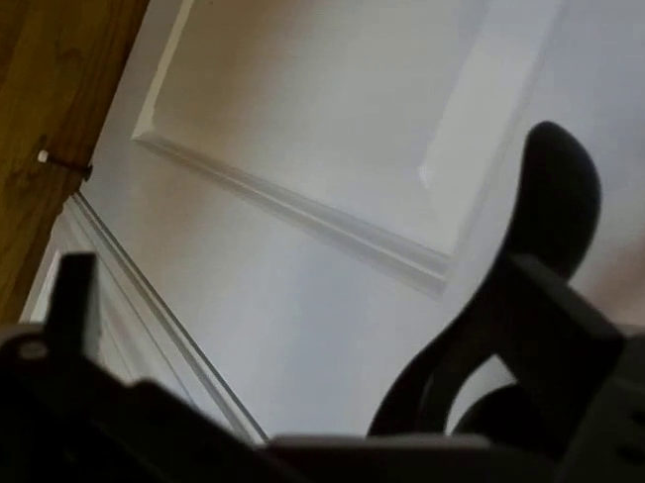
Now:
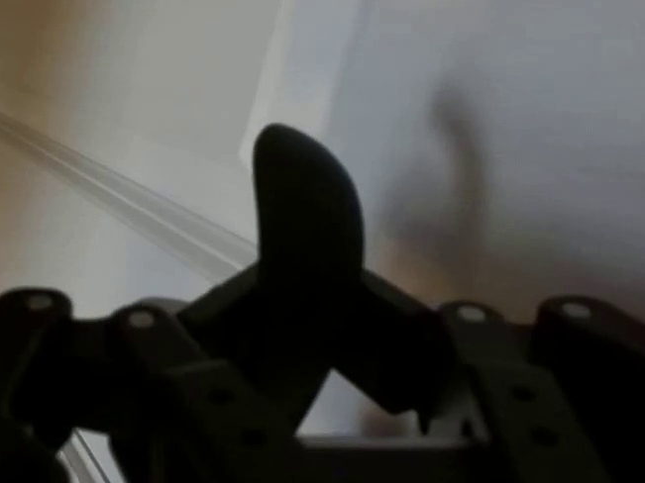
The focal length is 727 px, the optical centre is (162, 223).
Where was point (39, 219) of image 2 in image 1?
[211, 230]
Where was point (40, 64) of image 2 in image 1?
[223, 102]
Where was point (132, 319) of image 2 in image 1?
on the gripper
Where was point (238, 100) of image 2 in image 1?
[417, 130]
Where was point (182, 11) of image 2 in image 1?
[371, 59]
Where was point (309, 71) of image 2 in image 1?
[485, 107]
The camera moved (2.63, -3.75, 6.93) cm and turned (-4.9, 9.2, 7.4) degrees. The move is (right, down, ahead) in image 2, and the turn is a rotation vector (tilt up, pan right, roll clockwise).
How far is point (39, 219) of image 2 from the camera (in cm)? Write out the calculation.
Same point in image 1: (211, 230)
Lens distortion: small
With the camera's turn undone = (211, 230) rotated by (4.9, -9.2, -7.4) degrees = (91, 169)
Parallax in x = 91 - 39 = 52 px
Pixels from centre = 91 - 162 = -71 px
Depth = (focal length × move right - pixels from centre × move ahead) / parallax = (727 × 2.63 - (-71) × 6.93) / 52 = (1912.01 - (-492.03)) / 52 = 2404.04 / 52 = 46.2 cm
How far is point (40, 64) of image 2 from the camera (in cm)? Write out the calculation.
Same point in image 1: (223, 102)
Lens distortion: small
With the camera's turn undone = (223, 102) rotated by (4.9, -9.2, -7.4) degrees = (86, 37)
Parallax in x = 86 - 40 = 46 px
Pixels from centre = 86 - 162 = -76 px
Depth = (focal length × move right - pixels from centre × move ahead) / parallax = (727 × 2.63 - (-76) × 6.93) / 46 = (1912.01 - (-526.68)) / 46 = 2438.69 / 46 = 53.0 cm
